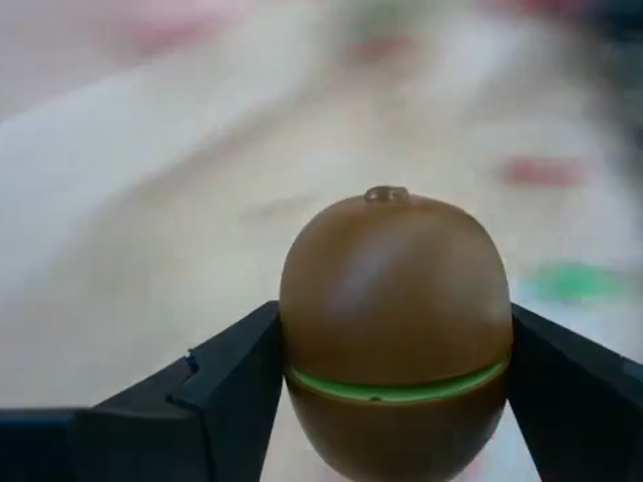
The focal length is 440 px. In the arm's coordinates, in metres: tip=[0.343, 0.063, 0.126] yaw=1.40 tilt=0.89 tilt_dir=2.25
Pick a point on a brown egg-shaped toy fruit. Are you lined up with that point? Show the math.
Brown egg-shaped toy fruit: at (395, 332)
Where the gripper would land if lowered straight down: (389, 321)
Error right in the picture: about -0.020 m
Error up in the picture: about -0.006 m
Picture right, in the arm's axes = (cos(yaw), sin(yaw)) = (cos(1.40), sin(1.40)) = (0.170, 0.985)
Picture up, in the arm's axes = (-sin(yaw), cos(yaw)) = (-0.985, 0.170)
Move = error right * picture right + error up * picture up = -0.020 * (0.170, 0.985) + (-0.006) * (-0.985, 0.170) = (0.003, -0.021) m
New position = tip + move = (0.343, 0.063) + (0.003, -0.021) = (0.346, 0.042) m
Distance to move = sqrt(0.003^2 + (-0.021)^2) = 0.021 m
Lined up (within 0.02 m)? 0.021 >= 0.02, so no
